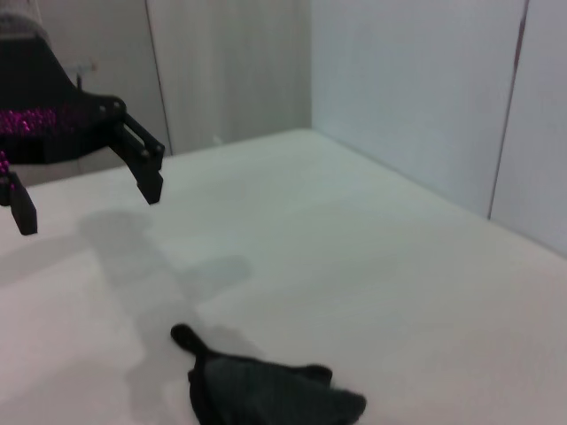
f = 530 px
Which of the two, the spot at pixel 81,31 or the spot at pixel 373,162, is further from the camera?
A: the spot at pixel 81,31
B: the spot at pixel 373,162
A
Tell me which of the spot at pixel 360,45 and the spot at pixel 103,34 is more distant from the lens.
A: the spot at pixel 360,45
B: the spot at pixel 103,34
B
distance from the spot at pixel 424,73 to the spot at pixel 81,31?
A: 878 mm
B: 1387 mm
B
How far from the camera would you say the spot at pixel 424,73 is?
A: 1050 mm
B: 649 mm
B
